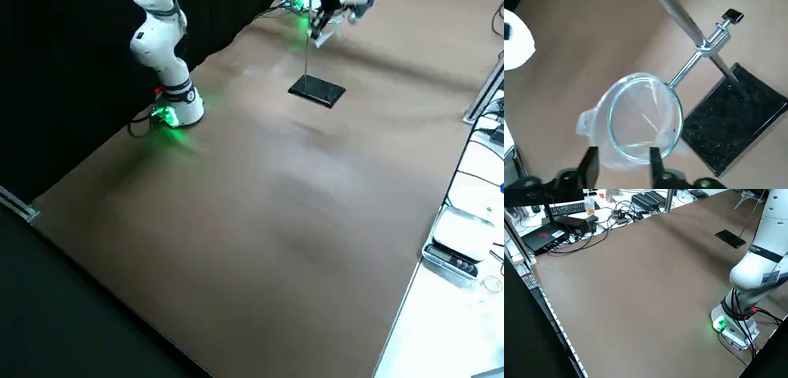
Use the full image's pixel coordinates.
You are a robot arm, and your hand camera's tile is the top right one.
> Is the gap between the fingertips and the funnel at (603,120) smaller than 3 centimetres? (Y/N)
N.
